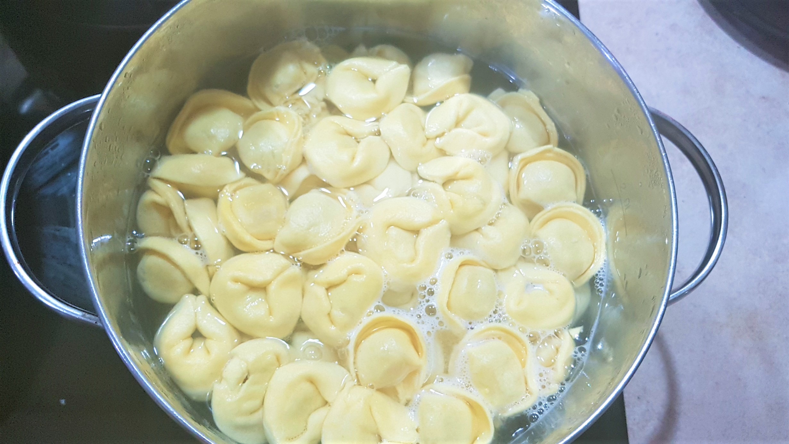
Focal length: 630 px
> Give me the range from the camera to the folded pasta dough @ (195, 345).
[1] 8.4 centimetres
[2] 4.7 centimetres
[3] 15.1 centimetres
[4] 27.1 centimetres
[4]
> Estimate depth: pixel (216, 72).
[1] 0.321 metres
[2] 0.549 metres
[1]
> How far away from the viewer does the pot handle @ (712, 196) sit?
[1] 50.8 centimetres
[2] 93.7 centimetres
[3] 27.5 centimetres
[3]
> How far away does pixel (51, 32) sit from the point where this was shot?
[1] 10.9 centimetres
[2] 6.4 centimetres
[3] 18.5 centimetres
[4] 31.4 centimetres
[4]
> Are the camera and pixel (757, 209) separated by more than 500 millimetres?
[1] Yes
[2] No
[2]
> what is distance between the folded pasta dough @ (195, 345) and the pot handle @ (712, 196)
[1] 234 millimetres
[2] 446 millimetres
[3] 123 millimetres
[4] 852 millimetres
[1]
